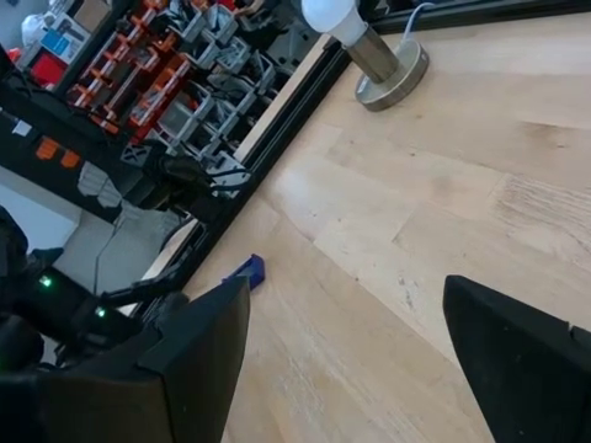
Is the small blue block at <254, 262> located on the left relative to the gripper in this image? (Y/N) Y
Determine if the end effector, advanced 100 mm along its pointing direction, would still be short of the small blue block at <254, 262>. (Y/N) Y
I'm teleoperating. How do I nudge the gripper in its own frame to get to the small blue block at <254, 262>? 76 mm left, 160 mm down and 341 mm forward
